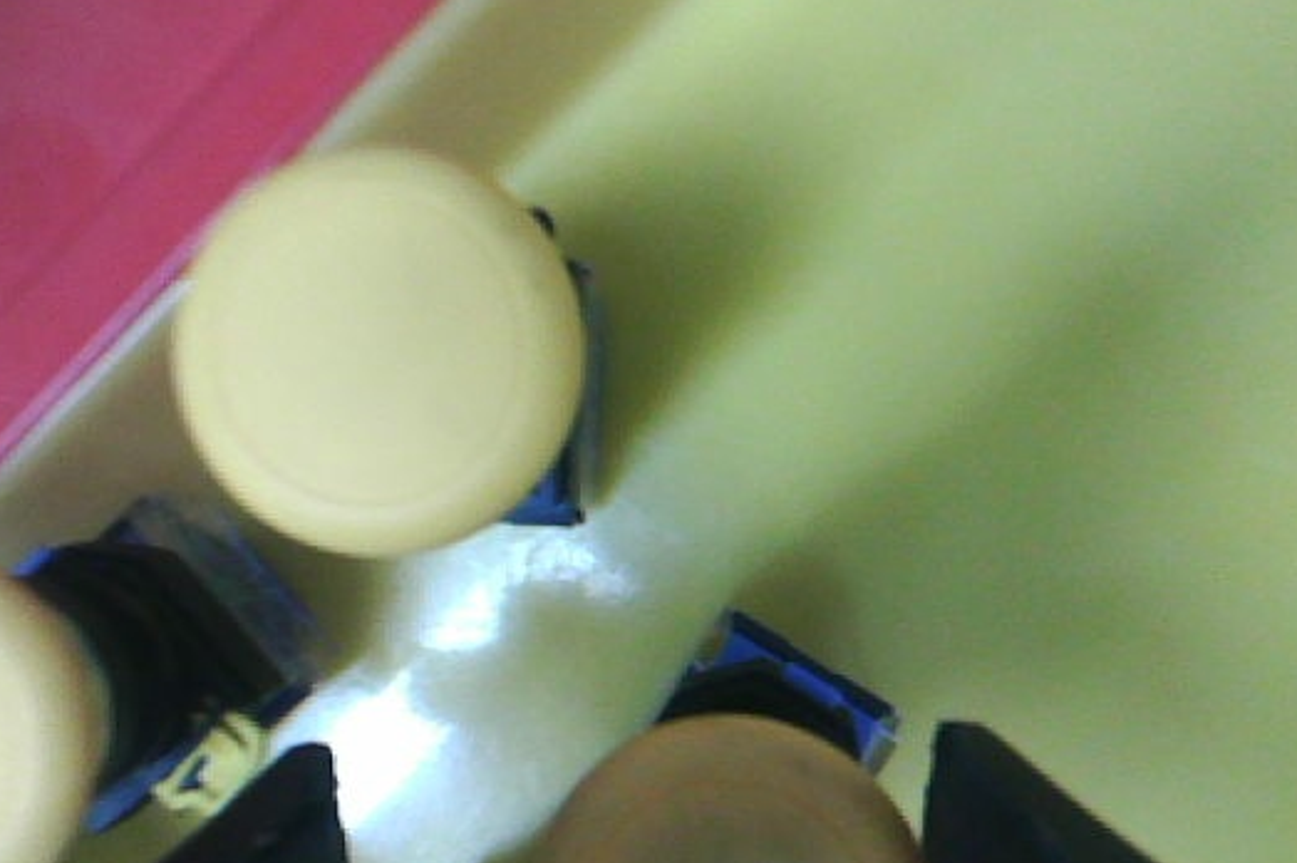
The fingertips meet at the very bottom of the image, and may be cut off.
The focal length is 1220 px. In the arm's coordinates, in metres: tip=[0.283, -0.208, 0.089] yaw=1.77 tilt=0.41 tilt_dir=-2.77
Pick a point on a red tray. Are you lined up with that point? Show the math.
Red tray: at (70, 90)
Where the gripper would land: (659, 829)
Gap right in the image: about -0.094 m
Gap up in the image: about 0.100 m
Image right, in the arm's axes = (cos(yaw), sin(yaw)) = (cos(1.77), sin(1.77)) = (-0.198, 0.980)
Image up, in the arm's axes = (-sin(yaw), cos(yaw)) = (-0.980, -0.198)
Move = gap right * image right + gap up * image up = -0.094 * (-0.198, 0.980) + 0.100 * (-0.980, -0.198) = (-0.079, -0.112) m
Target = tip + move = (0.283, -0.208) + (-0.079, -0.112) = (0.204, -0.320) m
Distance to move = sqrt((-0.079)^2 + (-0.112)^2) = 0.137 m
Lined up (within 0.02 m)? 0.137 >= 0.02, so no
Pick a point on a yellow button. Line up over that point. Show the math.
Yellow button: at (378, 348)
Where the gripper would land: (659, 829)
Gap right in the image: about -0.025 m
Gap up in the image: about 0.046 m
Image right, in the arm's axes = (cos(yaw), sin(yaw)) = (cos(1.77), sin(1.77)) = (-0.198, 0.980)
Image up, in the arm's axes = (-sin(yaw), cos(yaw)) = (-0.980, -0.198)
Move = gap right * image right + gap up * image up = -0.025 * (-0.198, 0.980) + 0.046 * (-0.980, -0.198) = (-0.040, -0.034) m
Target = tip + move = (0.283, -0.208) + (-0.040, -0.034) = (0.243, -0.242) m
Distance to move = sqrt((-0.040)^2 + (-0.034)^2) = 0.052 m
Already lined up (within 0.02 m)? 0.052 >= 0.02, so no
